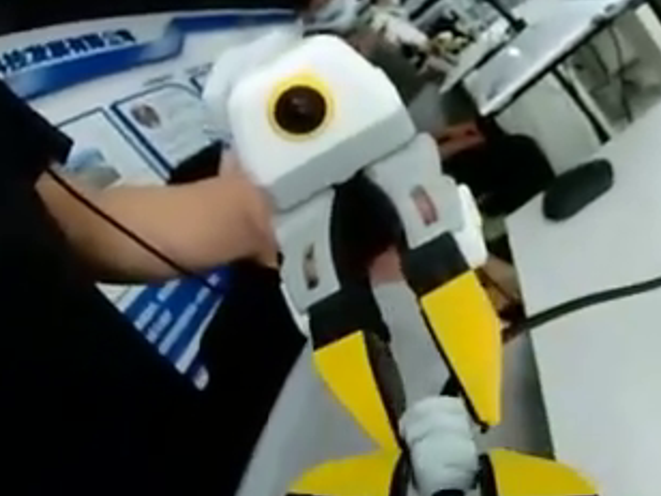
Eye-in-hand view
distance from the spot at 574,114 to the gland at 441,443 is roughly one thousand eight hundred forty-five millimetres
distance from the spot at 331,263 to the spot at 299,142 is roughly fifty millimetres
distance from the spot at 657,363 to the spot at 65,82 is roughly two thousand ninety-five millimetres
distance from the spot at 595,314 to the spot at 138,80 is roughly two thousand one hundred seventy-three millimetres
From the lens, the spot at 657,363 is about two hundred forty-one millimetres away.
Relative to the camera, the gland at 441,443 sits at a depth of one hundred eleven millimetres.
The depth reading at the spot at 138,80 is one thousand nine hundred fifty-four millimetres.
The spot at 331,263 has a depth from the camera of one hundred seventy-eight millimetres.
